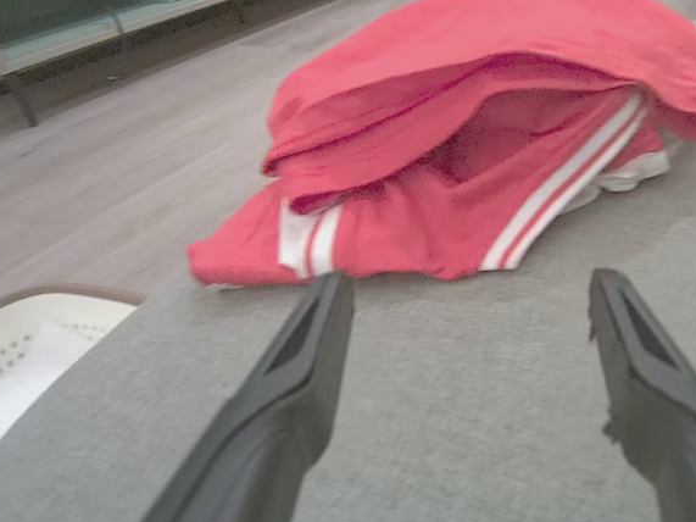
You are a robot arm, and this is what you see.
For this image, is the camera closer to the spot at (212, 381) or not, when compared with the spot at (655, 368)?
a) Yes
b) No
-> b)
At what distance from the camera does the spot at (434, 461) appear?
a) 36.9 cm
b) 18.5 cm
c) 73.8 cm
-> b)
Is the spot at (678, 271) less than 11 cm out from the lens?
a) No
b) Yes
-> a)
How far is the spot at (678, 271) from the spot at (245, 286)?
a) 18.2 cm
b) 72.1 cm
c) 45.6 cm
d) 28.8 cm
-> a)
Find the distance between the spot at (245, 286) and the camera.
a) 27.5 cm
b) 19.1 cm
c) 39.7 cm
-> a)
